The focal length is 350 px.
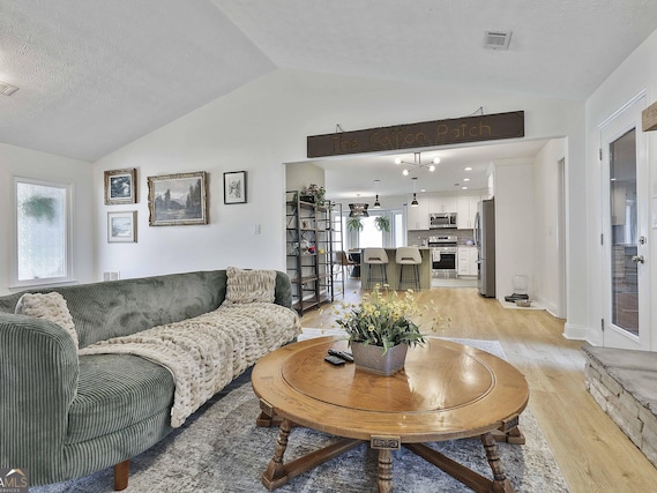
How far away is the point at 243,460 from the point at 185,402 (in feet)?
1.34

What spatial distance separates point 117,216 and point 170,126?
1.62 meters

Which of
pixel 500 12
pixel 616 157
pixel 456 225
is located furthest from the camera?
pixel 456 225

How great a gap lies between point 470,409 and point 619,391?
48.5 inches

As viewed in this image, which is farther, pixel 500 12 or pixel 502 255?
pixel 502 255

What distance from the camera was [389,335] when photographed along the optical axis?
162 centimetres

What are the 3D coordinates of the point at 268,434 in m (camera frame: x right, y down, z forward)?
(-0.32, 1.00, 1.87)

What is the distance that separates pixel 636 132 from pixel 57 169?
21.6 feet

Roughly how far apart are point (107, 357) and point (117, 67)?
10.7 feet

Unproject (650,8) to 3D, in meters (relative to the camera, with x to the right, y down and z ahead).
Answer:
(1.95, -1.44, 2.16)

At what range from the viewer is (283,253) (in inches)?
183

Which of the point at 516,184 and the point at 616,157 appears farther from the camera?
the point at 516,184

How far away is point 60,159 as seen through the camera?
16.5 ft

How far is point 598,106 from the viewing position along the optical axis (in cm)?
322

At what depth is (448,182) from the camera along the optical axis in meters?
8.59

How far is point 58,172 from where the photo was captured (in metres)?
5.01

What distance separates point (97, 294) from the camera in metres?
2.25

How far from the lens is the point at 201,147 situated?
499 cm

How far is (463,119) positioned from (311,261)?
3.10 m

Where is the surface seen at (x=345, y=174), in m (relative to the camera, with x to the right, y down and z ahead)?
(0.37, -1.52, 7.51)

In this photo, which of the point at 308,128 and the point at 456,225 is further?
the point at 456,225

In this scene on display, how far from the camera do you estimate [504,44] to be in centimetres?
274

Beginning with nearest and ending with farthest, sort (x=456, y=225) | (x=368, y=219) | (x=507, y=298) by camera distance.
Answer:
1. (x=507, y=298)
2. (x=456, y=225)
3. (x=368, y=219)
